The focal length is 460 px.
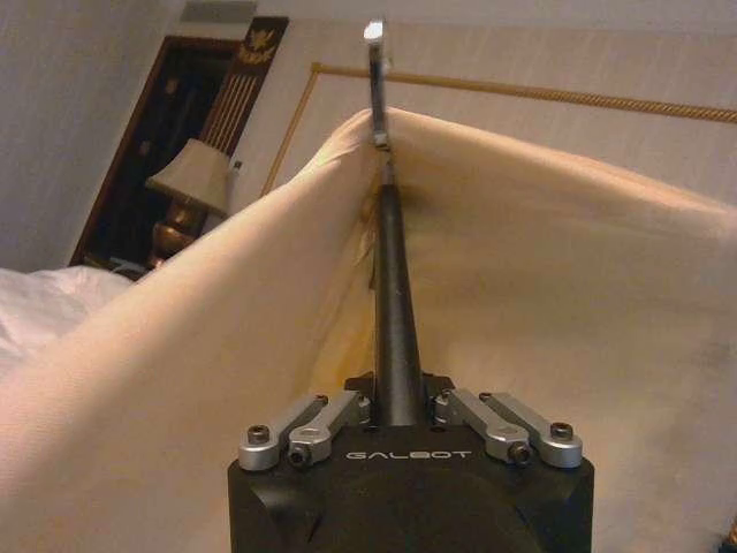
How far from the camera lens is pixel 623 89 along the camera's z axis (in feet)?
5.728

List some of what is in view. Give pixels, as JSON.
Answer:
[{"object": "hook", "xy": [375, 33]}, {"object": "cloth", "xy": [552, 265]}]

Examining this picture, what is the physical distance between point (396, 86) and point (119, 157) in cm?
218.6

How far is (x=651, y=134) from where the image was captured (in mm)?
1665

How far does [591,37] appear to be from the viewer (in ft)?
6.050

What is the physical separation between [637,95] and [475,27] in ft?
2.646

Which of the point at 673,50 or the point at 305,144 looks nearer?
the point at 673,50

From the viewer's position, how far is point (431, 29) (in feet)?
7.238

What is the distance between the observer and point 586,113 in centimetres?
178.3

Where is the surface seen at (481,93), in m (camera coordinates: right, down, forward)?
(0.494, -0.841, 2.011)

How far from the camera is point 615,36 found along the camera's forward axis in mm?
1800

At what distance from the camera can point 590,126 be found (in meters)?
1.769

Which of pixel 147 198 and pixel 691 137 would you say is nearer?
pixel 691 137

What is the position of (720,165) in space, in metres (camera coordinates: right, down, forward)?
(1.196, -0.403, 1.540)

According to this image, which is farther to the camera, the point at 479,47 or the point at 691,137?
the point at 479,47

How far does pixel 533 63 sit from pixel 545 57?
2.05 inches

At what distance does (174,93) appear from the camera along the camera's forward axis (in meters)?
3.236

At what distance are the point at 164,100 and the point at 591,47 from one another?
9.197ft
